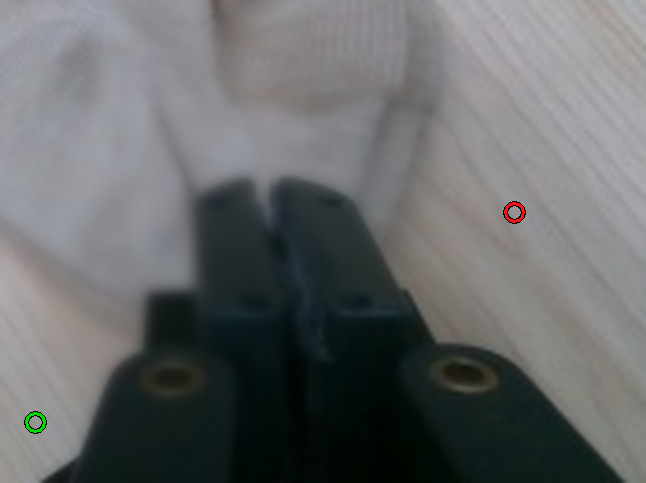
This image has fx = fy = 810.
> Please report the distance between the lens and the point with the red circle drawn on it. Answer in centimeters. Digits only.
13.3
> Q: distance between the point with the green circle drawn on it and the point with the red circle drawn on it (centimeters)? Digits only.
8.3
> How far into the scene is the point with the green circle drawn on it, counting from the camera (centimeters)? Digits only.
12.4
